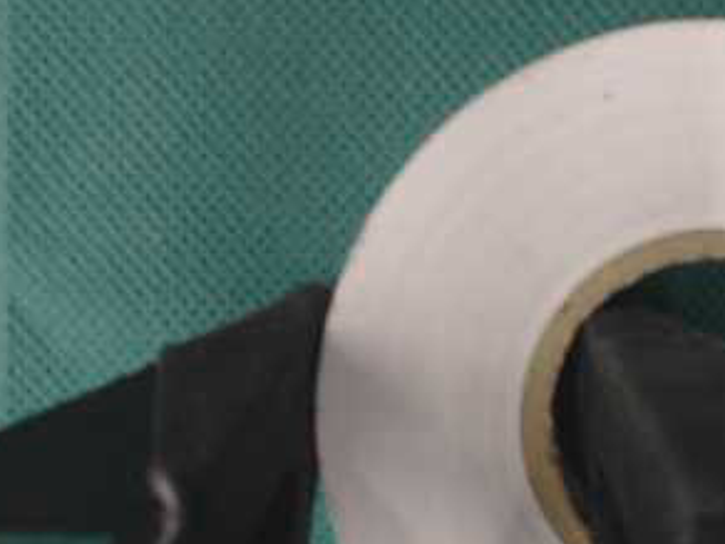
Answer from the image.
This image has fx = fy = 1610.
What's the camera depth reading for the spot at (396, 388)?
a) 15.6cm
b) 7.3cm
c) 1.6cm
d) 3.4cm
a) 15.6cm
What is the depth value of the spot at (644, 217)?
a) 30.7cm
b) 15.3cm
b) 15.3cm
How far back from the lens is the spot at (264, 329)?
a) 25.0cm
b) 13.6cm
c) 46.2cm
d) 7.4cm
b) 13.6cm
